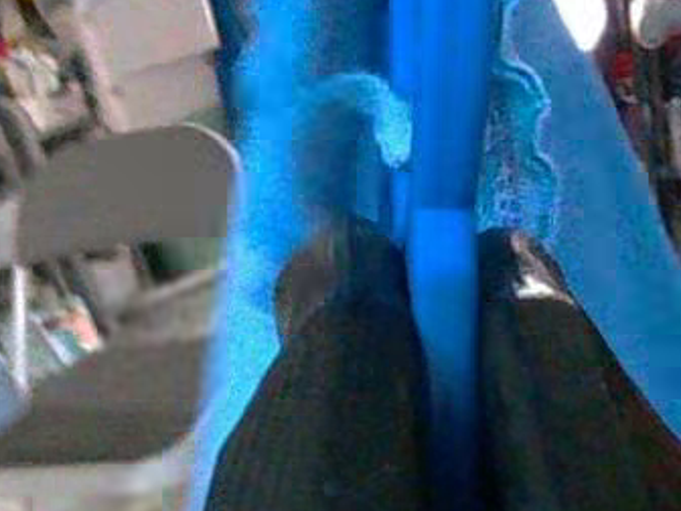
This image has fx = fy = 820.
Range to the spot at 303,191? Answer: About 11.3 centimeters
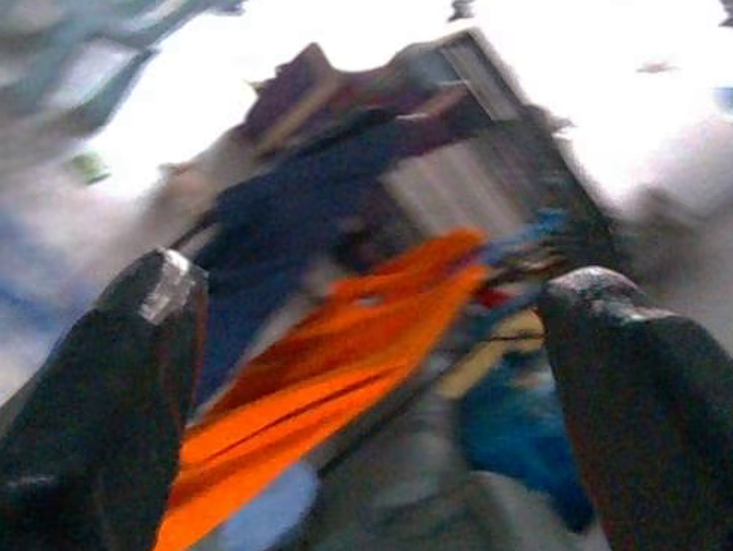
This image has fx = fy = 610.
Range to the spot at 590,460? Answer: About 8.7 centimeters
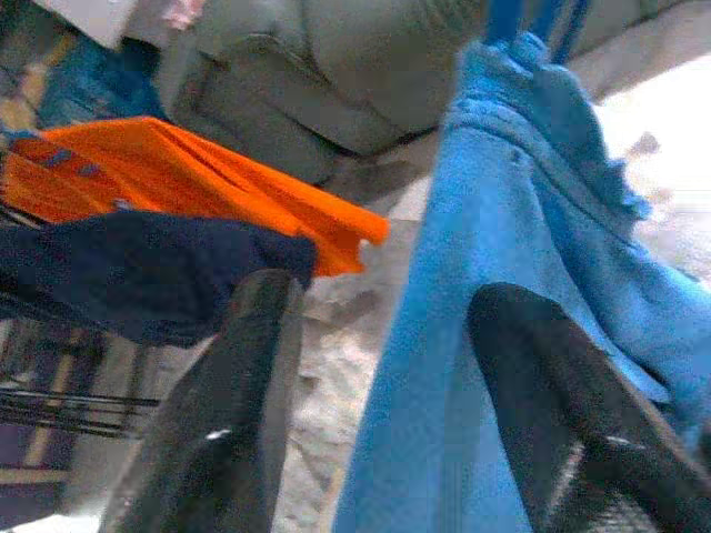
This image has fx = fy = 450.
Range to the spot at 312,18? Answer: About 85.3 centimeters
